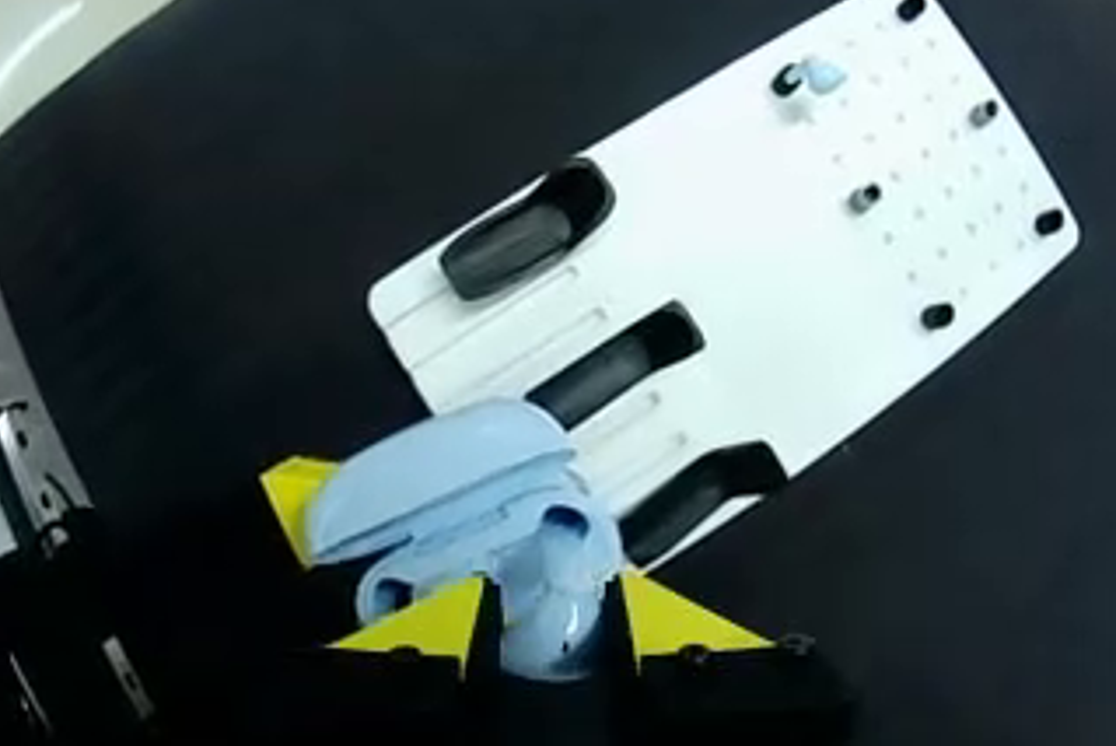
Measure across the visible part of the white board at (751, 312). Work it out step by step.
Real size ~ 15.9 cm
Edge pixels: (637, 119), (831, 447)
Size in the image = sqrt((831 - 637)**2 + (447 - 119)**2) = 381 px
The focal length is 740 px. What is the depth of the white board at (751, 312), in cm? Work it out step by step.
Depth = focal length * real size / size in the image = 740 * 15.9 / 381 = 30.9 cm
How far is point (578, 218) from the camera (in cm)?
27.0
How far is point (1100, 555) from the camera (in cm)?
29.7
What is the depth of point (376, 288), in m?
0.292
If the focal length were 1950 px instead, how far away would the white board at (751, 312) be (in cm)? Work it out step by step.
Depth = focal length * real size / size in the image = 1950 * 15.9 / 381 = 81.4 cm
